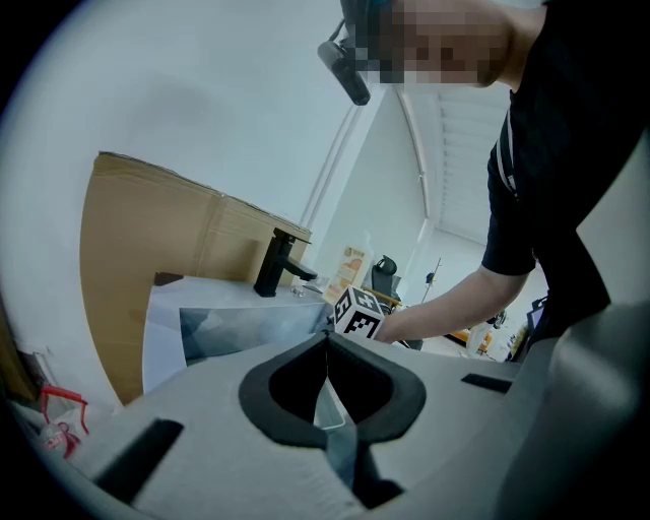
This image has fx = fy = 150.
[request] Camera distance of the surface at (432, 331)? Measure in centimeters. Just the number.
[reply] 23.0
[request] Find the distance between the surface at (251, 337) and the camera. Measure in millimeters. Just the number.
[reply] 332
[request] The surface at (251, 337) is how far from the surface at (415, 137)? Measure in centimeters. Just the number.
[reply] 263.1
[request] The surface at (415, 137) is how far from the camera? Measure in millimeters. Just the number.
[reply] 1561
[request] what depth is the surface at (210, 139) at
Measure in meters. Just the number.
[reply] 0.245
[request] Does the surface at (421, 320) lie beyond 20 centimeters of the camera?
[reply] Yes
